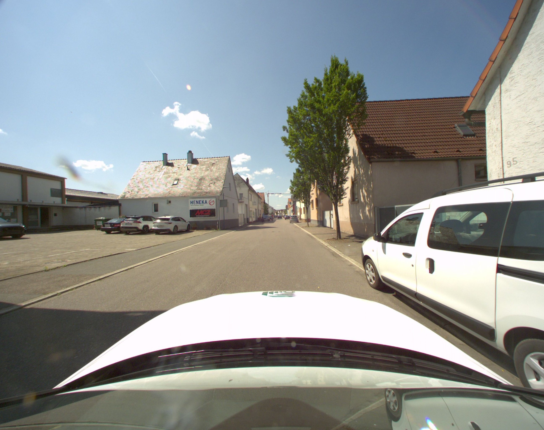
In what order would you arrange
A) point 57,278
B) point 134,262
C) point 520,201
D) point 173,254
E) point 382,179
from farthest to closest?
point 382,179 > point 173,254 > point 134,262 > point 57,278 > point 520,201

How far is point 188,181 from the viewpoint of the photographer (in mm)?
24810

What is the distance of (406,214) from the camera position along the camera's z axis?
320 cm

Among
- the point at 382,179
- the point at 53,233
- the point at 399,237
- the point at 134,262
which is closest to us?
the point at 399,237

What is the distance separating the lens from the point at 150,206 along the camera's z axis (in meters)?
23.5

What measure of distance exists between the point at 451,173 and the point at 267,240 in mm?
10499

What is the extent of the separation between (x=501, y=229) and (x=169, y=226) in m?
19.6

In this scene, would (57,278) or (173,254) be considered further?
(173,254)

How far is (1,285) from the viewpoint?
479 cm

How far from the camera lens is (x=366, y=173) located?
37.2 ft

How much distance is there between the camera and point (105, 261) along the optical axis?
7444 millimetres

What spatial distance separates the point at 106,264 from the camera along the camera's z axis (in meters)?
6.96

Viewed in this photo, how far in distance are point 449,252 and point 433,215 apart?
0.60m

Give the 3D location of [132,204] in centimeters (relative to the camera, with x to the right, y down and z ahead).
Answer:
(-1672, -105, 2375)

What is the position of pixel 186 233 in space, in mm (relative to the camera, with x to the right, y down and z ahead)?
(-8389, 1839, 19018)

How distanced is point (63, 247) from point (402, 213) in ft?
50.7

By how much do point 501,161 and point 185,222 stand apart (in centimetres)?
2159

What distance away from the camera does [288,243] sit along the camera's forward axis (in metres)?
11.1

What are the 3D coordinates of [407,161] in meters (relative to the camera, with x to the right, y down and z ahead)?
(6.96, -2.74, 10.74)

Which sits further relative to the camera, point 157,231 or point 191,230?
point 191,230

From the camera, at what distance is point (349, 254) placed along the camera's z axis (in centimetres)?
737

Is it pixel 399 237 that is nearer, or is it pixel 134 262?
pixel 399 237

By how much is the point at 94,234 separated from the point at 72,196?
15242mm
